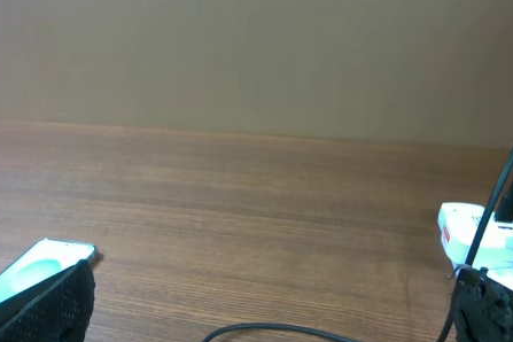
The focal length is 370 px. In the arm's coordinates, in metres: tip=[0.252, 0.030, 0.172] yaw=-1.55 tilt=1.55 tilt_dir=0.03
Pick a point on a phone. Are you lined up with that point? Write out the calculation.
Phone: at (52, 256)
Spot straight below the gripper: below the picture
Error right in the picture ≈ -0.218 m
Error up in the picture ≈ 0.207 m
Picture right, in the arm's axes = (cos(yaw), sin(yaw)) = (cos(-1.55), sin(-1.55)) = (0.021, -1.000)
Picture up, in the arm's axes = (-sin(yaw), cos(yaw)) = (1.000, 0.021)
Move = error right × picture right + error up × picture up = -0.218 × (0.021, -1.000) + 0.207 × (1.000, 0.021) = (0.202, 0.222) m
Goal = tip + move = (0.252, 0.030) + (0.202, 0.222) = (0.454, 0.252) m
Length of the move = √(0.202² + 0.222²) = 0.300 m
Lined up (within 0.02 m)? 0.300 ≥ 0.02, so no
